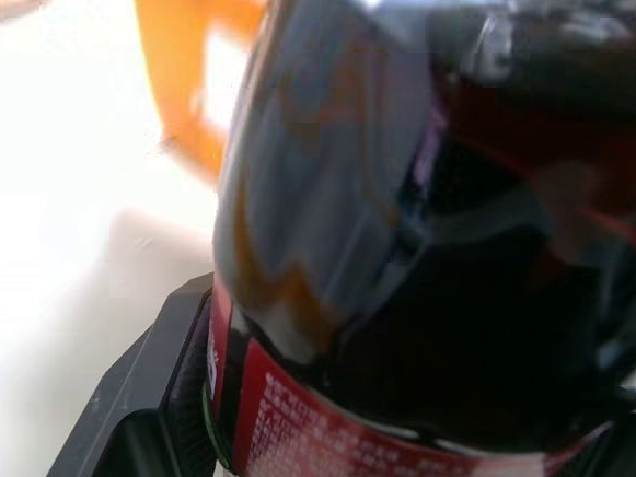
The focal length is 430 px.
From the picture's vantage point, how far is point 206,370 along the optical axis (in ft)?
0.214

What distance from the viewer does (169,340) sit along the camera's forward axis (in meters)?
0.065

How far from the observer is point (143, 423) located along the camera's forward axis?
0.189 feet

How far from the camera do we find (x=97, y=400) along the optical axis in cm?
5.9

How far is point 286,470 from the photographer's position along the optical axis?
0.058 m

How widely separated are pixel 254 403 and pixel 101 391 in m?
0.022

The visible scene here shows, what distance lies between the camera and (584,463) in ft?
0.208

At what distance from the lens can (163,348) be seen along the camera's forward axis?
64 mm

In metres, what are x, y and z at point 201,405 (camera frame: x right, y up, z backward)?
(-0.018, -0.025, -0.065)

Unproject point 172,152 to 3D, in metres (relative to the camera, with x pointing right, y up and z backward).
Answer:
(-0.069, 0.041, -0.205)

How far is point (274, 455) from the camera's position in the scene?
5.8 centimetres

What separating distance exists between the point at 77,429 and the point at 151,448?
10 mm

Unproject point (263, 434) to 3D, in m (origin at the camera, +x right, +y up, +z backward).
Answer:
(-0.007, -0.026, -0.057)

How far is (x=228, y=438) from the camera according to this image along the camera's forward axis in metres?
0.062
